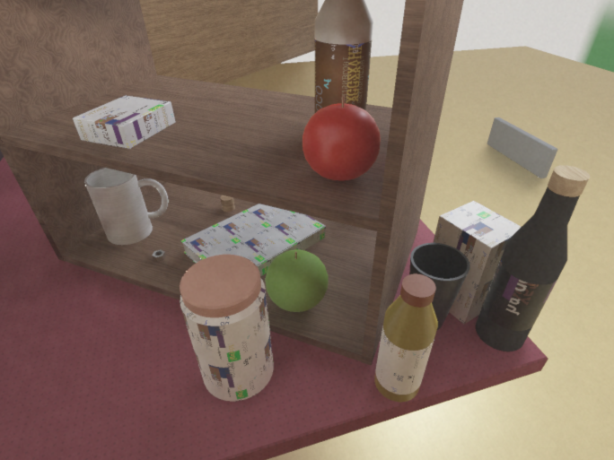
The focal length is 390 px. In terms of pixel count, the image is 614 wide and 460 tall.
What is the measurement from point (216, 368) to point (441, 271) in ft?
0.973

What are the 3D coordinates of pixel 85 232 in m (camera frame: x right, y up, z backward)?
(-0.359, -0.005, -0.644)

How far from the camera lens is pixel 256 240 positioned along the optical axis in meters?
0.599

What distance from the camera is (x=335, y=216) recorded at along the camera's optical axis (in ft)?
1.171

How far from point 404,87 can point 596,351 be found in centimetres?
160.8

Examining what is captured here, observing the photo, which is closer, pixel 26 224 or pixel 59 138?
pixel 59 138

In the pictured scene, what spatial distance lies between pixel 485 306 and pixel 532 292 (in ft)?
0.231

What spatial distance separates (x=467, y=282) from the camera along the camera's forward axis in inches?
18.75

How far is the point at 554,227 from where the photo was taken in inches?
14.79

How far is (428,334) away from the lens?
358mm

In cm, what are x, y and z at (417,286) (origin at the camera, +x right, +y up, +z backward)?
(10.0, -5.1, -34.8)

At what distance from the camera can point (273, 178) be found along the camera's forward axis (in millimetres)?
401

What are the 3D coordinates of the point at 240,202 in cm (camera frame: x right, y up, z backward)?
(-12.4, 5.1, -73.1)

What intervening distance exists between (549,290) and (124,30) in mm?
700

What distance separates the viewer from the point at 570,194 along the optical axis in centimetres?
35.4

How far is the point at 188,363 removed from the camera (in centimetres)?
46.5

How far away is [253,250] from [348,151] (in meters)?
0.276

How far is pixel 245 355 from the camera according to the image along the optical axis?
380 mm

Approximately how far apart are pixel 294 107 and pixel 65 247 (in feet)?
1.361
